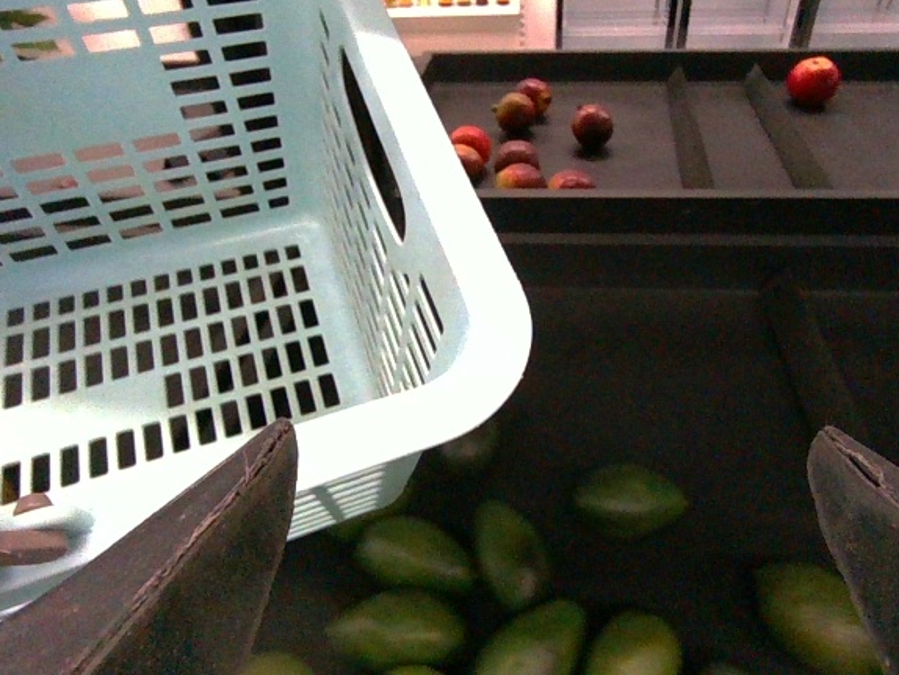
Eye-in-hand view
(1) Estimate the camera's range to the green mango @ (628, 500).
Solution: Around 49 centimetres
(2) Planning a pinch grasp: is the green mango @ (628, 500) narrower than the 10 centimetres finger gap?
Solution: Yes
